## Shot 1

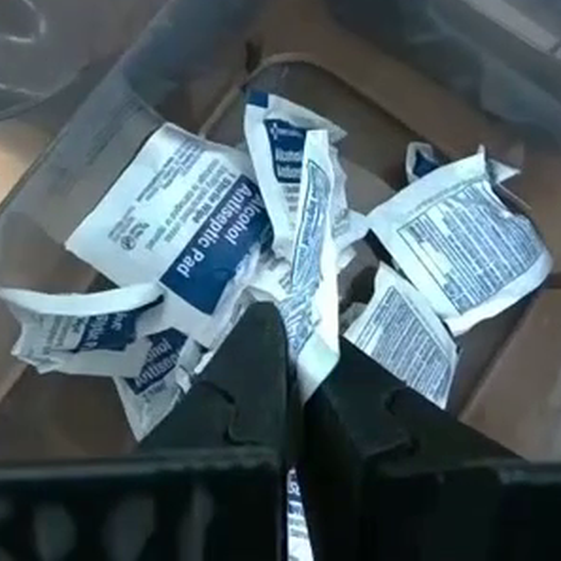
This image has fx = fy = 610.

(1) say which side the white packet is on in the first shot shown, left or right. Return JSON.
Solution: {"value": "right"}
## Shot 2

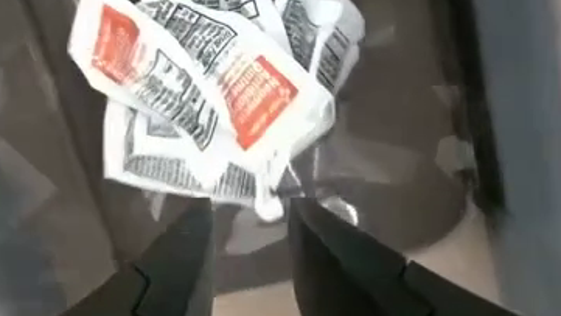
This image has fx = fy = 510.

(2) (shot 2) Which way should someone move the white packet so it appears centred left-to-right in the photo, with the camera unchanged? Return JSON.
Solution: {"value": "right"}
